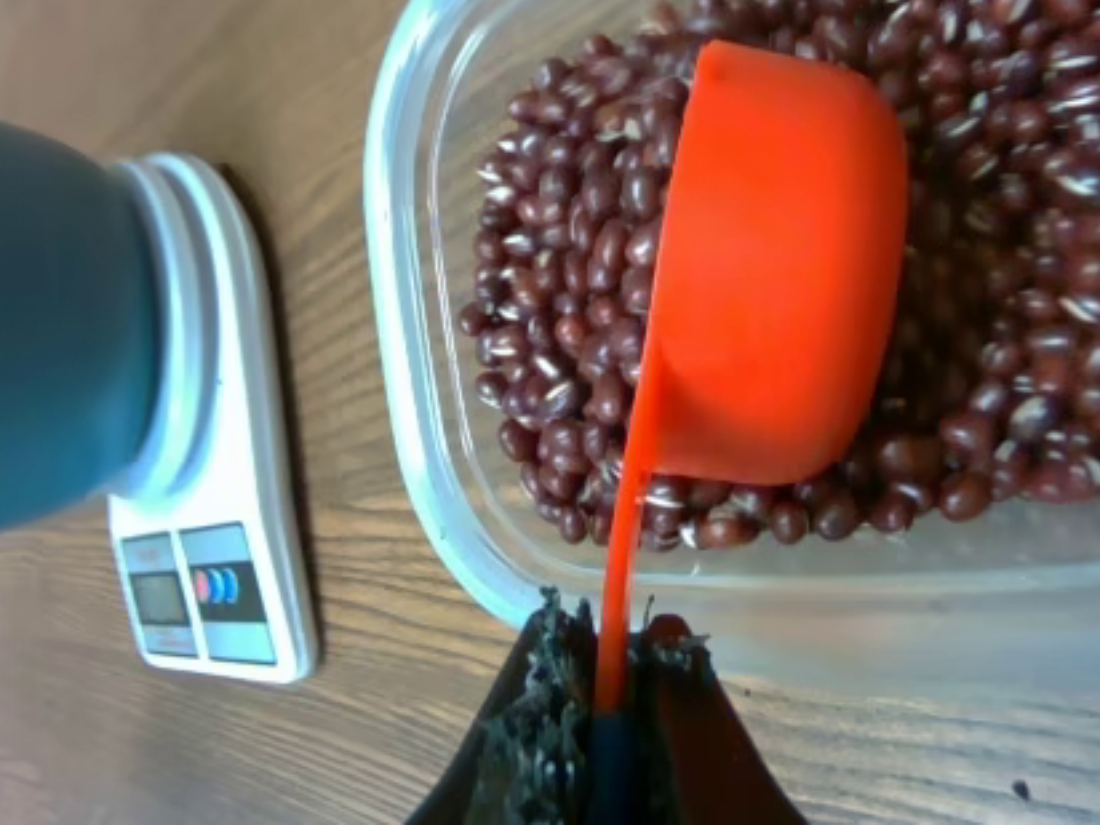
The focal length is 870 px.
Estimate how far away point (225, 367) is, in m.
0.32
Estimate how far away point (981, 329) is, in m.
0.13
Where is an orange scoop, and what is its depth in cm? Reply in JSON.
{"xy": [786, 212], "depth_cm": 10.4}
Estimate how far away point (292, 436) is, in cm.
33.7
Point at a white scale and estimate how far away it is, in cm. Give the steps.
Pixel: (198, 508)
Edges: (152, 155), (226, 676)
Size in pixels = sqrt((226 - 152)^2 + (676 - 155)^2) = 526 px
Actual size: about 21.1 cm
Distance = focal length * actual size / size in pixels = 870 * 21.1 / 526 = 34.9 cm
